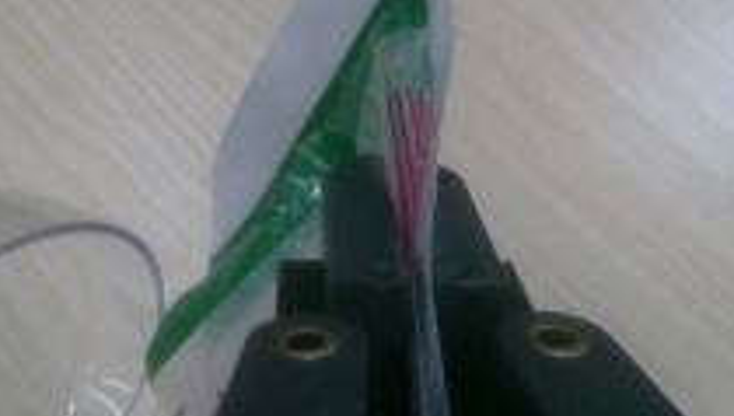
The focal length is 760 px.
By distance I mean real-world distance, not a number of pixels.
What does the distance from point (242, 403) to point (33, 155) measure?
276 mm

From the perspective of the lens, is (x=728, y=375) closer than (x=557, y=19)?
Yes

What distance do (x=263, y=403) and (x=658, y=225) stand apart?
30.7 centimetres

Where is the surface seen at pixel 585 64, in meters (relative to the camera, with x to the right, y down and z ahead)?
(0.106, -0.070, 0.375)

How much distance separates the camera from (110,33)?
338mm

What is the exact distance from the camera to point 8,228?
0.352ft

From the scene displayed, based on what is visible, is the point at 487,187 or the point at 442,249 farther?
the point at 487,187

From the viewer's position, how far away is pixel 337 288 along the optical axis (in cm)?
8.1

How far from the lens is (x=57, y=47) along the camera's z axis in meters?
0.330

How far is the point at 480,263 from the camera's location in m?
0.084

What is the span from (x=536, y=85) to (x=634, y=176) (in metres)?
0.061

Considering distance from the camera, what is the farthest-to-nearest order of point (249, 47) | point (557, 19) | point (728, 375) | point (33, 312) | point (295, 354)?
point (557, 19) > point (249, 47) > point (728, 375) > point (33, 312) > point (295, 354)

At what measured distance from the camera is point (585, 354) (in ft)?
0.230

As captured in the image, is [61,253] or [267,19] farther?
[267,19]

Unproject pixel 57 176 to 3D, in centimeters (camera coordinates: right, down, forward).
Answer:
(-12.6, -1.3, 30.2)

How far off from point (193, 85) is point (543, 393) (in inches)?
11.48

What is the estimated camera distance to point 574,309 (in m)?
0.313

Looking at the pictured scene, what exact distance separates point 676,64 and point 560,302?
5.93 inches

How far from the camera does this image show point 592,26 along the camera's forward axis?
38.7 cm

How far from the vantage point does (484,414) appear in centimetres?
7.3

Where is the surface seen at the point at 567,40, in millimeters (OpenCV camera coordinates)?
(99, -84, 381)

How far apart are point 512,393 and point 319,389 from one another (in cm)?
1.6

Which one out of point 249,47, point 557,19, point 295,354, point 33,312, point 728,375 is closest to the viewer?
point 295,354
